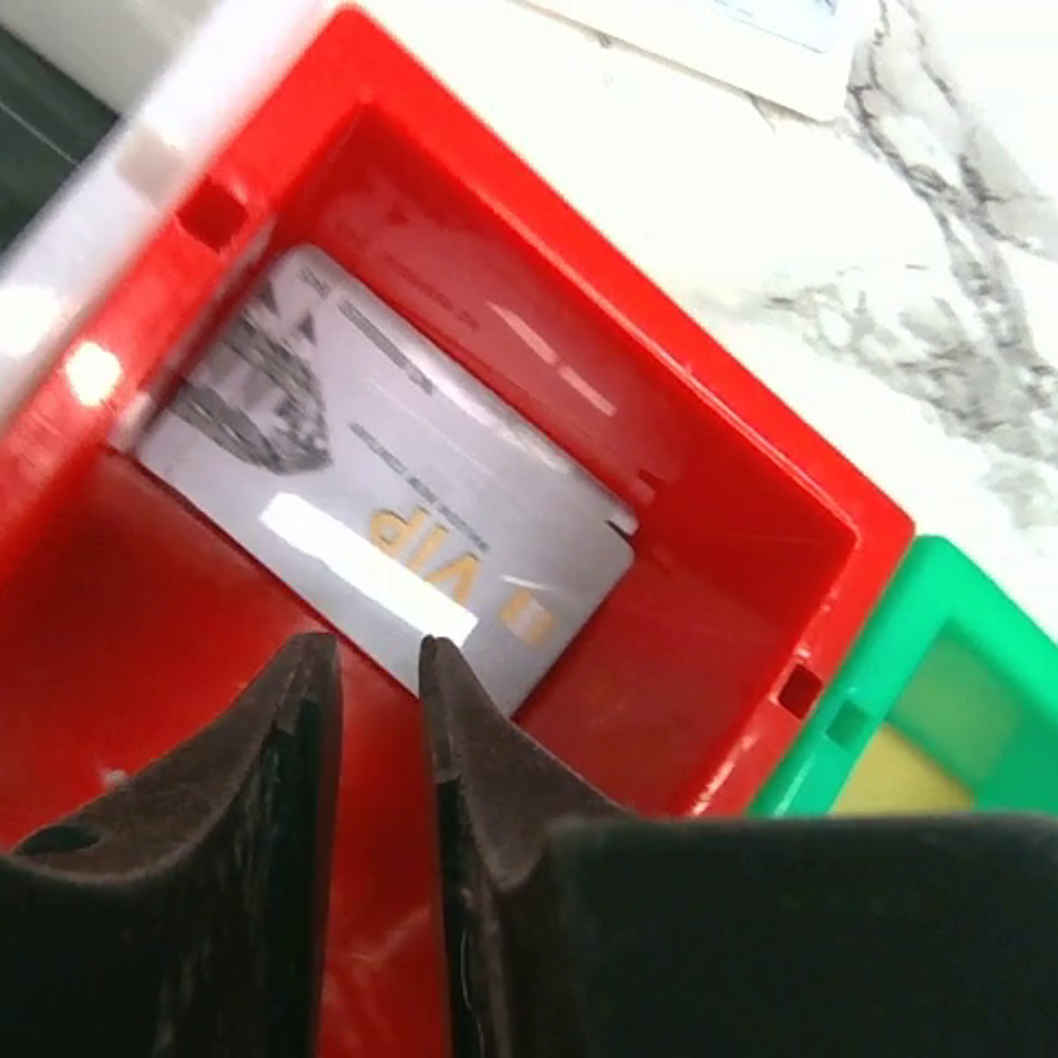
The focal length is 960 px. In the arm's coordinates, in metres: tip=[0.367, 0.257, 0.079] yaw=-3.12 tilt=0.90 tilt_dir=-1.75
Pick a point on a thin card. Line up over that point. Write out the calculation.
Thin card: at (331, 439)
Where the gripper would land: (321, 622)
Error right in the picture ≈ 0.000 m
Error up in the picture ≈ 0.037 m
Picture right, in the arm's axes = (cos(yaw), sin(yaw)) = (cos(-3.12), sin(-3.12)) = (-1.000, -0.022)
Picture up, in the arm's axes = (-sin(yaw), cos(yaw)) = (0.022, -1.000)
Move = error right * picture right + error up * picture up = 0.000 * (-1.000, -0.022) + 0.037 * (0.022, -1.000) = (0.001, -0.037) m
Target = tip + move = (0.367, 0.257) + (0.001, -0.037) = (0.368, 0.220) m
Length of the move = sqrt(0.001^2 + (-0.037)^2) = 0.037 m
Lined up before moving (within 0.02 m)? 0.037 >= 0.02, so no
